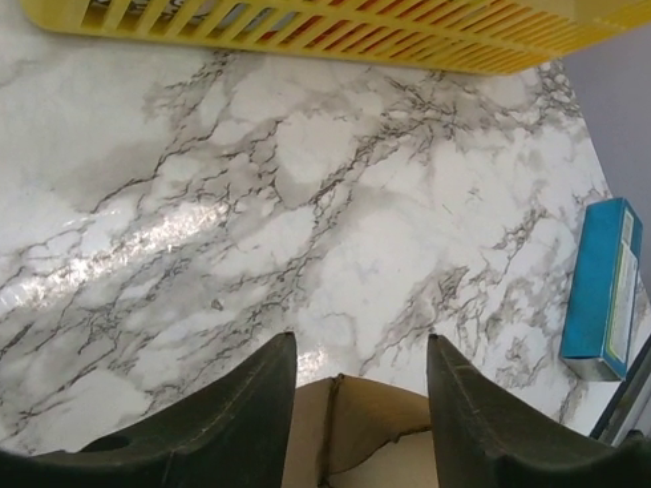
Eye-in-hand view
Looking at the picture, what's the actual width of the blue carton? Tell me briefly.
Somewhere near 60 millimetres.
